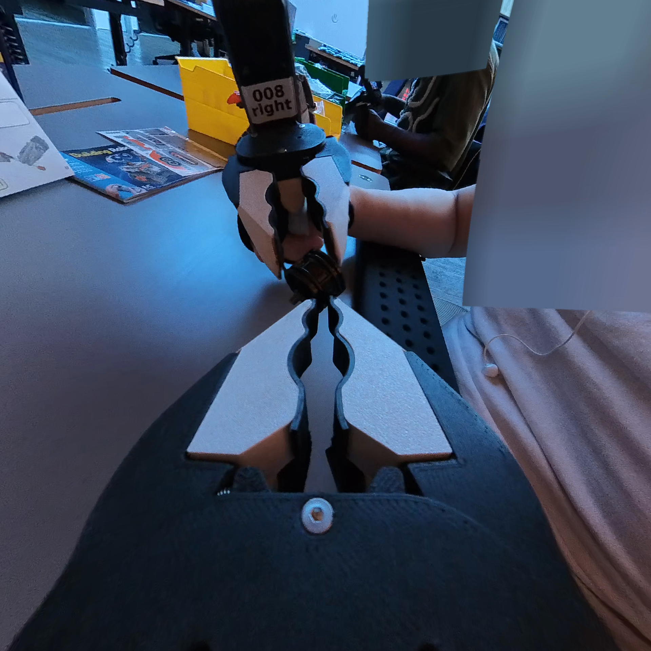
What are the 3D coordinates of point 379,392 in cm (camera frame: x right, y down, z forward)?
(1.6, 2.0, 8.0)

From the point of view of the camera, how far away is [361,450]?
0.228ft

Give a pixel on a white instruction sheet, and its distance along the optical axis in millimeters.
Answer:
(24, 158), 276 millimeters

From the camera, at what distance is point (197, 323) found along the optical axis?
234 mm

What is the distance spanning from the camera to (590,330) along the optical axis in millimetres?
201

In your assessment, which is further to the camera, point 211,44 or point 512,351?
point 211,44

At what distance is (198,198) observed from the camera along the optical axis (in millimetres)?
374

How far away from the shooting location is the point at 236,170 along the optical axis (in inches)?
8.21

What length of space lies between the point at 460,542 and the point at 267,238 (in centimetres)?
15.8

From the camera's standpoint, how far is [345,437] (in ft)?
0.23

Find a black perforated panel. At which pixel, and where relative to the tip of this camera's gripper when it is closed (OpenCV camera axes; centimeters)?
(398, 299), offset (8.3, -1.5, 15.8)

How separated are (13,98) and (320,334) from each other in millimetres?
383

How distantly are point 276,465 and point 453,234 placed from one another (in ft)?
1.33

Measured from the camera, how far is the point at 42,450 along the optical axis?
0.485 feet

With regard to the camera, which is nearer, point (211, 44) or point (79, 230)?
point (79, 230)

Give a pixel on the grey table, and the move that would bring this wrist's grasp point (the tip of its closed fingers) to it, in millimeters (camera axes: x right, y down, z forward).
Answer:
(105, 281), offset (-188, -23, 82)

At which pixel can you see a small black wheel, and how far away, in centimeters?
[314, 276], 14.1 centimeters

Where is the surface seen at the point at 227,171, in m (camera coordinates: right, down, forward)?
(-0.075, -0.117, 0.209)

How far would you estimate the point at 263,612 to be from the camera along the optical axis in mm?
40

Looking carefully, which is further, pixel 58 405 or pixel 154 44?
pixel 154 44

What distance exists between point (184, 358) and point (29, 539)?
11.4 centimetres
